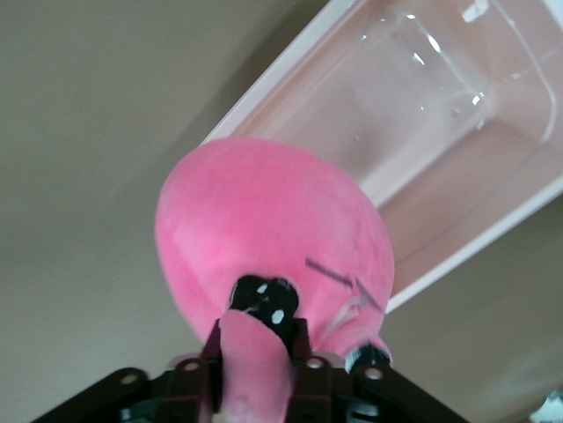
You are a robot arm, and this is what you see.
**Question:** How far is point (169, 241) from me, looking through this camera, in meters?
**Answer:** 0.18 m

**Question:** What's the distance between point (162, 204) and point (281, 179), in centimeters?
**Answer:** 7 cm

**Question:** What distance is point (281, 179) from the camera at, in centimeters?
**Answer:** 19 cm

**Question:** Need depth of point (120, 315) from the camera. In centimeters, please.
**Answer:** 54 cm

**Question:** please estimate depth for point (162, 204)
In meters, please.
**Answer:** 0.19 m

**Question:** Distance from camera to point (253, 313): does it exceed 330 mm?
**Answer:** no

